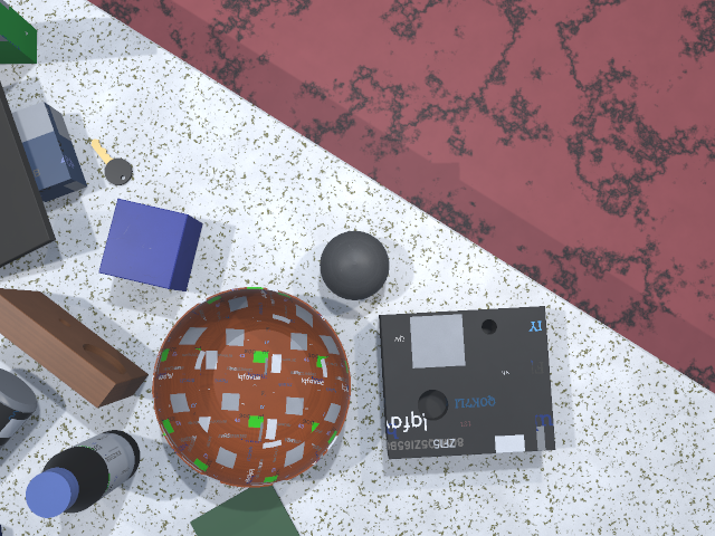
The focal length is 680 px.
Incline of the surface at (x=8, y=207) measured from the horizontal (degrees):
20
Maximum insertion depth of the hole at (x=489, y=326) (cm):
1.8
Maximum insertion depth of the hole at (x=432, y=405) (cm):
1.3
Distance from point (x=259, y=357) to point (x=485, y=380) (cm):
18.8
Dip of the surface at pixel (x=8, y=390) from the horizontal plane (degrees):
89
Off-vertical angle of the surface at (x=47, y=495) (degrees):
90
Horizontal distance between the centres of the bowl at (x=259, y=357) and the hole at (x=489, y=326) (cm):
18.9
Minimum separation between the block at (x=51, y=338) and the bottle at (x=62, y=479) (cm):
3.1
